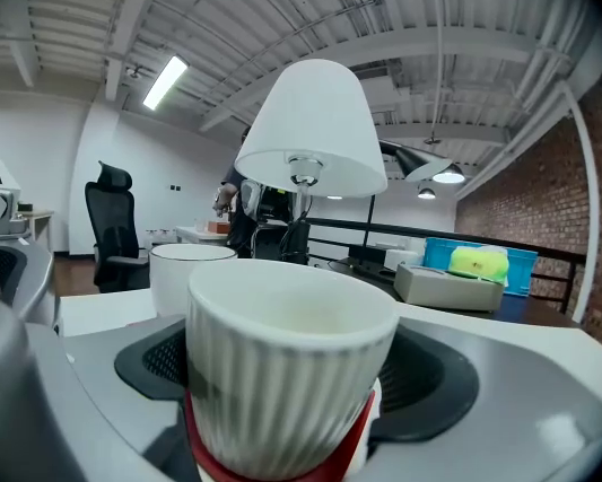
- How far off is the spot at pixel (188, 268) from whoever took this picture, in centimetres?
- 10 cm.
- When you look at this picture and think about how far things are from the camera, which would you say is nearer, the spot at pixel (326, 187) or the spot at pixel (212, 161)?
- The spot at pixel (326, 187).
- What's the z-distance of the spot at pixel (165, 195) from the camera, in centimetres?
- 282 cm.
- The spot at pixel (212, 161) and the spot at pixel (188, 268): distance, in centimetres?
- 434 cm.
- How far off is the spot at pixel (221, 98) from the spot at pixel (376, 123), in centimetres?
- 291 cm.
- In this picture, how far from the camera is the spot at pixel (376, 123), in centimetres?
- 274 cm.
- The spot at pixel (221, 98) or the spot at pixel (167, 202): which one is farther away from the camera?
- The spot at pixel (167, 202).
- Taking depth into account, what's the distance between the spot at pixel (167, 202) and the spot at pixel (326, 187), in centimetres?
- 390 cm.
